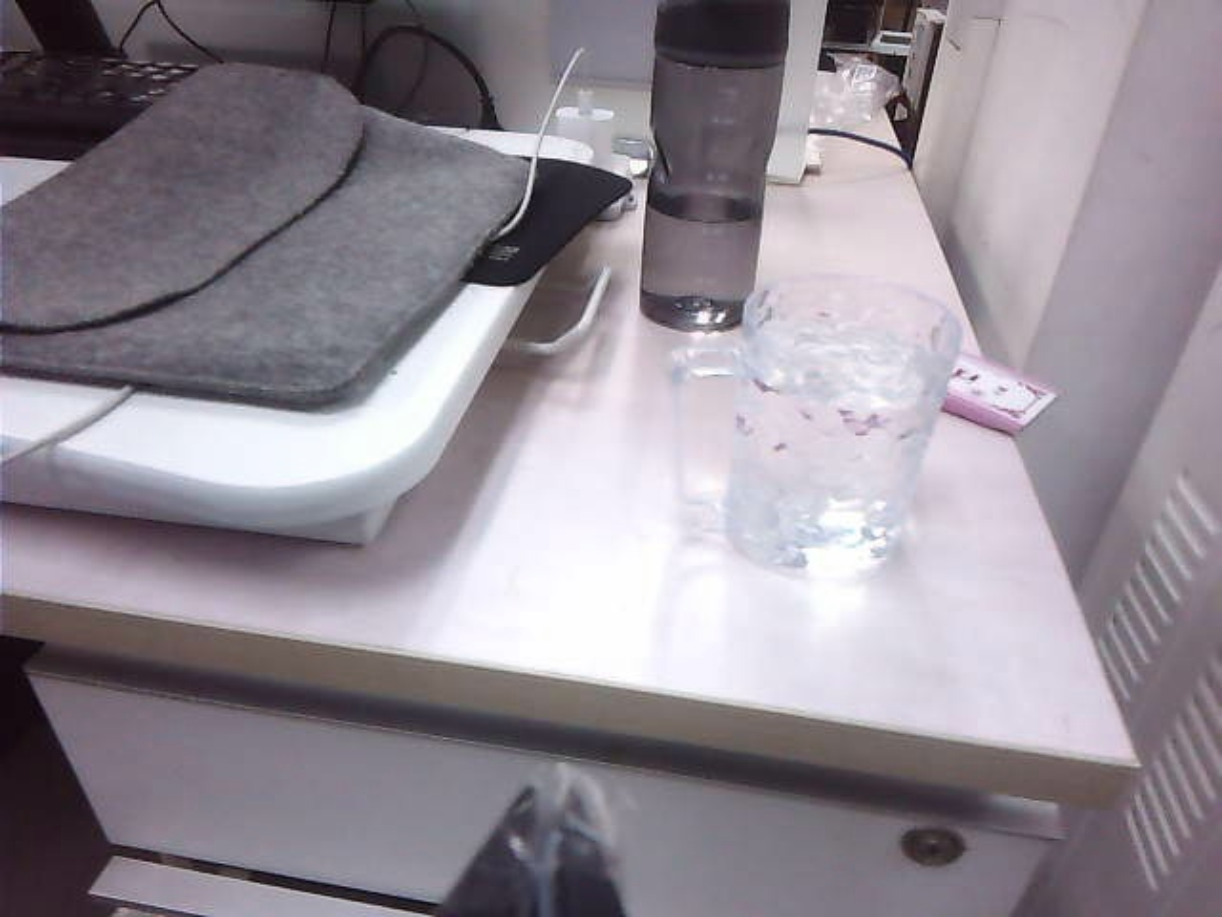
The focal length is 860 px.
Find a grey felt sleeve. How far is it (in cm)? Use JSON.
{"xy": [249, 230], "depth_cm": 42.5}
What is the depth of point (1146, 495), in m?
0.493
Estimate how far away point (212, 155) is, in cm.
47.3
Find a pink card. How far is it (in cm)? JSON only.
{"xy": [1001, 396], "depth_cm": 45.5}
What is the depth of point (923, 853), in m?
0.339
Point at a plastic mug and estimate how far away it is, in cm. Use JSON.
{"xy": [833, 423], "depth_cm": 30.4}
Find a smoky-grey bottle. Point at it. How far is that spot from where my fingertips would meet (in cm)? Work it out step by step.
Where the fingertips would meet: pixel (542, 808), depth ≈ 9.5 cm
Smoky-grey bottle: pixel (713, 165), depth ≈ 47.7 cm
Forward = object depth − fingertip depth = 47.7 − 9.5 = 38.2 cm
Right of the fingertips ≈ 5.6 cm
Down from the fingertips ≈ -20.0 cm
Distance = √(forward² + right² + down²) = √(38.2² + 5.6² + (-20.0)²) = 43.5 cm
